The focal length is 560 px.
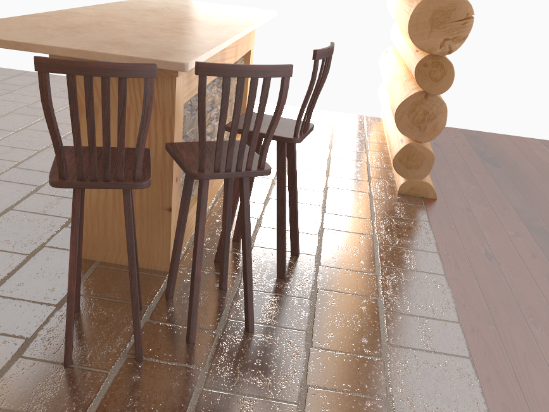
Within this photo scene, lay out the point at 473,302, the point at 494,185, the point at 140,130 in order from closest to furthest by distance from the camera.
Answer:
the point at 140,130, the point at 473,302, the point at 494,185

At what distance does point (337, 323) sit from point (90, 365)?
1232 millimetres

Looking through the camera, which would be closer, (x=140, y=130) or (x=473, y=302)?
(x=140, y=130)

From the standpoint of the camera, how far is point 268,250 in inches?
141

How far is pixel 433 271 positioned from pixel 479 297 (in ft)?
1.10

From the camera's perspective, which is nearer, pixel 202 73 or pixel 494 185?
pixel 202 73

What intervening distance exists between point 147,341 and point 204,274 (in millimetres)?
672

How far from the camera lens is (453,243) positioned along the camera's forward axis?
397 centimetres

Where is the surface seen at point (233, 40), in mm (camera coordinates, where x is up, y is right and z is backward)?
(995, -243, -3371)

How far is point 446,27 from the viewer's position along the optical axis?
4.11 metres

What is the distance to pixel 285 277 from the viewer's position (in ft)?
10.8

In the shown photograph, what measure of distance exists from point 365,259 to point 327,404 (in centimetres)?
137

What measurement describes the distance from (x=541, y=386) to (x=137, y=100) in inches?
94.6

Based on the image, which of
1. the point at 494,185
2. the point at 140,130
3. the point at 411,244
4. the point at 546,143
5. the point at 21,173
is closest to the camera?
the point at 140,130

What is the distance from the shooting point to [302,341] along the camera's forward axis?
2.76 m

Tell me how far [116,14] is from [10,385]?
2.45m

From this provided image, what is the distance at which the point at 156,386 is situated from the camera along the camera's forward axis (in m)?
2.38

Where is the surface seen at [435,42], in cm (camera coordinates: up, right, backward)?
(121, 120, -417)

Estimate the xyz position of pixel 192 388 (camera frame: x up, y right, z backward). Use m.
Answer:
(-0.78, -0.35, -2.39)

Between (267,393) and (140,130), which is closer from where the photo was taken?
(140,130)

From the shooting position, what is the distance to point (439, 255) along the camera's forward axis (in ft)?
12.4

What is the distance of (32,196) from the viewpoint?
3.96 m

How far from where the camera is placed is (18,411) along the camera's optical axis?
85.8 inches
